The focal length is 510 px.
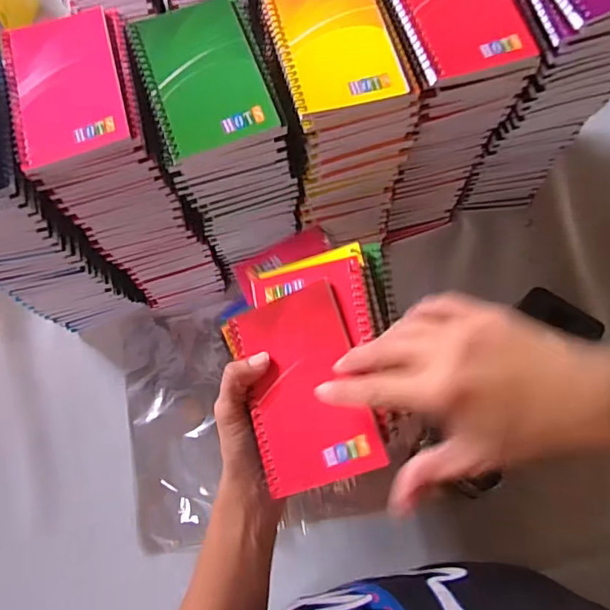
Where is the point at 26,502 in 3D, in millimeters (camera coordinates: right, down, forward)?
(-298, 211, 528)

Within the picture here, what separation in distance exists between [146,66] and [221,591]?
15.33 inches

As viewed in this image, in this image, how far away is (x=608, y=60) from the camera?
1.414 ft

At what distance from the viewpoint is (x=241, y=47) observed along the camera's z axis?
392mm

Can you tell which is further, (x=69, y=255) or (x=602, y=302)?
(x=602, y=302)

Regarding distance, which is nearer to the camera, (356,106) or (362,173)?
(356,106)

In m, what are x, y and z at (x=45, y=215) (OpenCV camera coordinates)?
(-0.208, -0.071, 0.408)

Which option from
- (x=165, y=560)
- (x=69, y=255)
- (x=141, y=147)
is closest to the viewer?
(x=141, y=147)

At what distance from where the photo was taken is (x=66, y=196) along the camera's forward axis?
1.321ft

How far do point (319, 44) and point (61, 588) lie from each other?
559 mm

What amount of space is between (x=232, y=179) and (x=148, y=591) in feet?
1.368

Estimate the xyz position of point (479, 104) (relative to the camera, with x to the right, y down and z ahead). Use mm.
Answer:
(143, -165, 436)

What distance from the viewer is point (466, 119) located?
45.4 centimetres

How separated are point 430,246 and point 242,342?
339 mm

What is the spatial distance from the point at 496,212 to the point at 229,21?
1.286 feet

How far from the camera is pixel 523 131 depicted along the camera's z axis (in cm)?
48.9

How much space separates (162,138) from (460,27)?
23.8cm

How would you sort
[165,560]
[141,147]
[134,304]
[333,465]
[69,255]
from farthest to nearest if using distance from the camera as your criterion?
[134,304] → [165,560] → [69,255] → [141,147] → [333,465]

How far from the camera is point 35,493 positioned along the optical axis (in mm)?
532

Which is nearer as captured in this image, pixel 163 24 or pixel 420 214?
pixel 163 24

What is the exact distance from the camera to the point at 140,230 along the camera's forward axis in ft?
1.545

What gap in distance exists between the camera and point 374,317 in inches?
14.11

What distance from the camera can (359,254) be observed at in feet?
1.240
